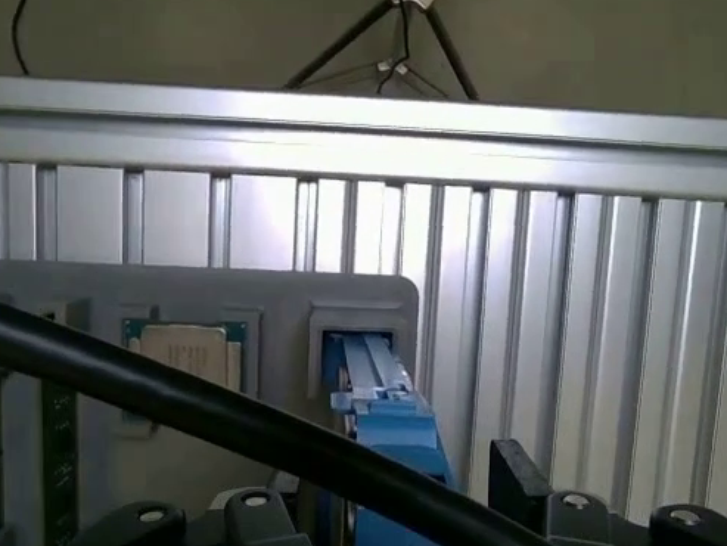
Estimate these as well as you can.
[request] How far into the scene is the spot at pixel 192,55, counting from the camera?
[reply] 106.6cm
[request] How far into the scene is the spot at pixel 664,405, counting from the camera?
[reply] 28.0cm
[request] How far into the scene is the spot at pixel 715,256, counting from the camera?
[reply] 27.8cm
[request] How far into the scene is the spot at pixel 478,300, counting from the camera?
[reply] 27.3cm
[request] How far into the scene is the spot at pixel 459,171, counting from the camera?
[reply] 27.0cm
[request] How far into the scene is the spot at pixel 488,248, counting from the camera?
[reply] 27.2cm
